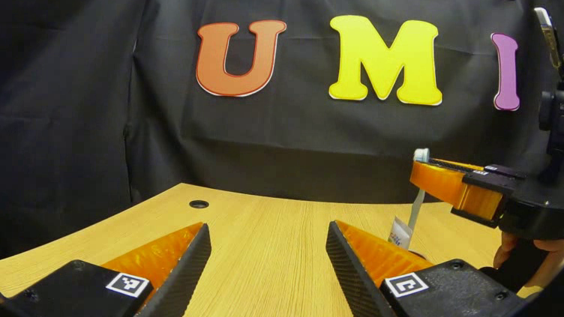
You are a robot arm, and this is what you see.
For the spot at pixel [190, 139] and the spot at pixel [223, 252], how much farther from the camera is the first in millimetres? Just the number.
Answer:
326
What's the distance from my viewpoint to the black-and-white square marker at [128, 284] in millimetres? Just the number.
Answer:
66
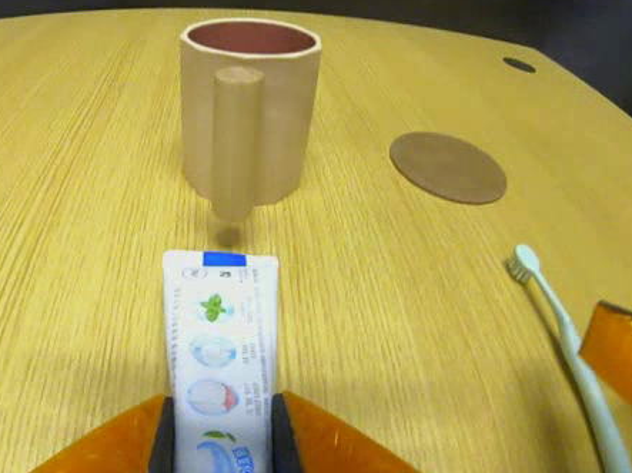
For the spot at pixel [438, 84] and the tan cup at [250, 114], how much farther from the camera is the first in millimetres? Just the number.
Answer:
259
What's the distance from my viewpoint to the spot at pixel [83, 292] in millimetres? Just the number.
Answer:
185
